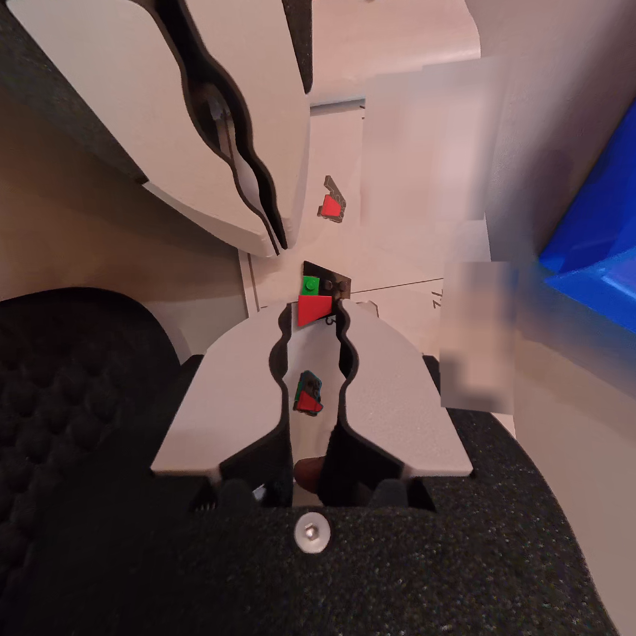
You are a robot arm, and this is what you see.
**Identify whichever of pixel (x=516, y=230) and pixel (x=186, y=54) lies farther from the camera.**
Pixel (x=516, y=230)

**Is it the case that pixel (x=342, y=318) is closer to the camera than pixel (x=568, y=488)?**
Yes

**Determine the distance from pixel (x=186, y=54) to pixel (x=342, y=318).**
9.8 centimetres

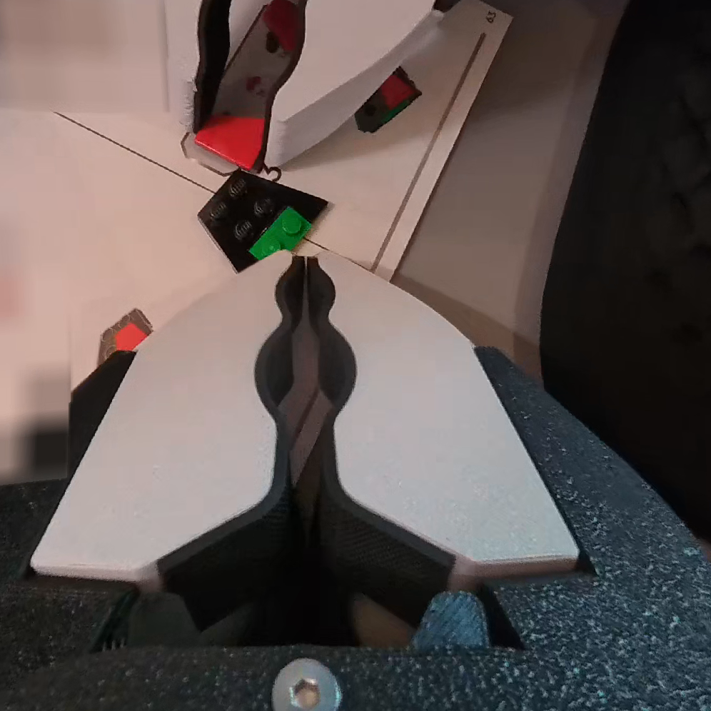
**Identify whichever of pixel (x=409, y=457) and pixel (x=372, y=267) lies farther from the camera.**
Pixel (x=372, y=267)

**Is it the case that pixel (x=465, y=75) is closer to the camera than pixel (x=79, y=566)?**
No

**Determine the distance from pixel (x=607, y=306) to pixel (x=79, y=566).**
12.9 centimetres

